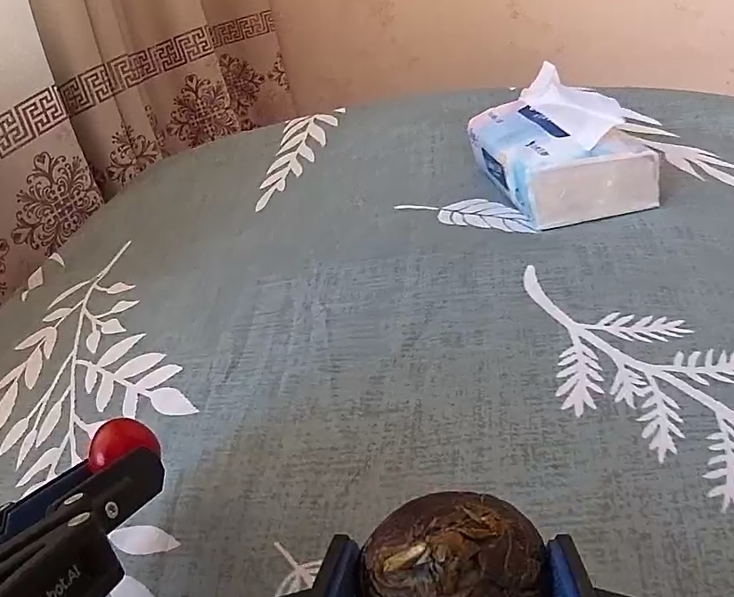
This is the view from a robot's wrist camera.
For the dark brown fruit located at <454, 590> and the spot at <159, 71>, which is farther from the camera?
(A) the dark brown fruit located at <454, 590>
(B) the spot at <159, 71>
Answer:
(B)
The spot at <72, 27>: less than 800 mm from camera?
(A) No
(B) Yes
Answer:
(B)
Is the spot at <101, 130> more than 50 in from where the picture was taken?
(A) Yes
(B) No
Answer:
(B)
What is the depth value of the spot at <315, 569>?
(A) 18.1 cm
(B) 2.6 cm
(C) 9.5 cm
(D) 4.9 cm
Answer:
(A)
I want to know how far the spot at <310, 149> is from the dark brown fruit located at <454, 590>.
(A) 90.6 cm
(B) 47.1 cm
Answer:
(B)
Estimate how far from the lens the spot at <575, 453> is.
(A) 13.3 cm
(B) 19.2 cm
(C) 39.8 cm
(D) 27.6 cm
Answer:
(B)
